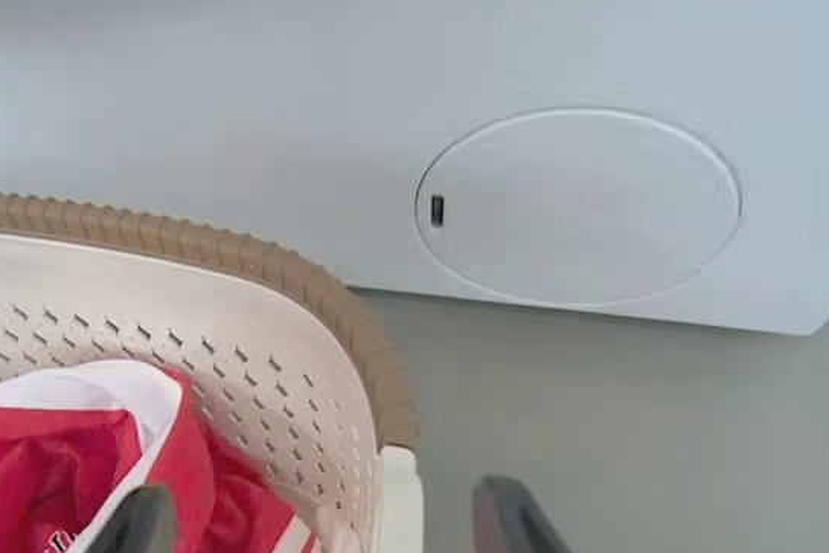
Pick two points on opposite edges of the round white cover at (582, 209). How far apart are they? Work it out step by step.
Physical size ~ 11.1 cm
Endpoints: (415, 209), (741, 209)
Apparent size = 741 - 415 = 326 px
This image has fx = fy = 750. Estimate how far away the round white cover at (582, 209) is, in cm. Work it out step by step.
Depth = focal length * physical size / apparent size = 750 * 11.1 / 326 = 25.5 cm
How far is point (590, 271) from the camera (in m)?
0.30
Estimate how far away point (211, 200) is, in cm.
30.7
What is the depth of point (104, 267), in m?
0.23
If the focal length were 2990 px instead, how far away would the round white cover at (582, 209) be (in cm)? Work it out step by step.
Depth = focal length * physical size / apparent size = 2990 * 11.1 / 326 = 101.8 cm
